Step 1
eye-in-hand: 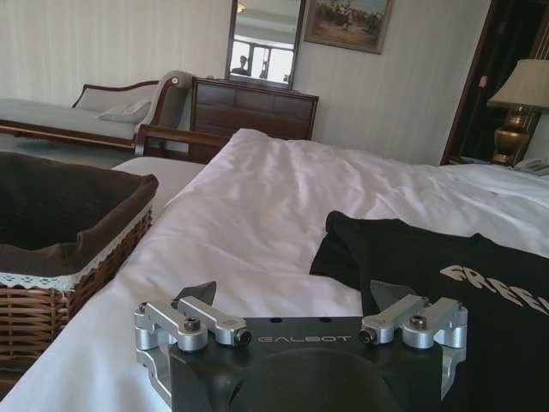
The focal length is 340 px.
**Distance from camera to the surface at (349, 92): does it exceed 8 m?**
No.

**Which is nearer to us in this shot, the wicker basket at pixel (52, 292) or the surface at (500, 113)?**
In the depth comparison of the wicker basket at pixel (52, 292) and the surface at (500, 113), the closer one is the wicker basket at pixel (52, 292).

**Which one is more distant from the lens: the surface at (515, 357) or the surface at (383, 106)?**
Between the surface at (515, 357) and the surface at (383, 106), the object deeper in the scene is the surface at (383, 106).

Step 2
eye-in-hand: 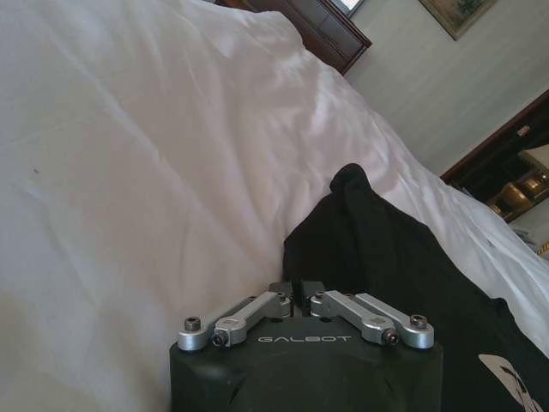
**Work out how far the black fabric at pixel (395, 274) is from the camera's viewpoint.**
The range from the camera to the black fabric at pixel (395, 274) is 0.25 m.

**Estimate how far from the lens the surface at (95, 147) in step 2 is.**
The surface at (95, 147) in step 2 sits 0.14 m from the camera.

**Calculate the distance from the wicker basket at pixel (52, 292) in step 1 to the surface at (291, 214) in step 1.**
The estimated distance from the surface at (291, 214) in step 1 to the wicker basket at pixel (52, 292) in step 1 is 0.42 m.

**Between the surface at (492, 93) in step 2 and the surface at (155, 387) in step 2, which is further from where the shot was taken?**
Between the surface at (155, 387) in step 2 and the surface at (492, 93) in step 2, the one lying at greater depth is the surface at (492, 93) in step 2.

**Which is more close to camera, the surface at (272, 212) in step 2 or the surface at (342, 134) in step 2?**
Out of the surface at (272, 212) in step 2 and the surface at (342, 134) in step 2, closest to the camera is the surface at (272, 212) in step 2.

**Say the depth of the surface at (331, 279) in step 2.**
The surface at (331, 279) in step 2 lies at roughly 0.21 m from the camera.

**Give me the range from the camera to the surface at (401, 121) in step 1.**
Measured from the camera, the surface at (401, 121) in step 1 is 3.55 m away.

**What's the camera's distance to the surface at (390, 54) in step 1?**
The surface at (390, 54) in step 1 appears at a camera distance of 3.34 m.

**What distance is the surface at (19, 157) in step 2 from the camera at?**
From the look of it, the surface at (19, 157) in step 2 is 0.11 m from the camera.

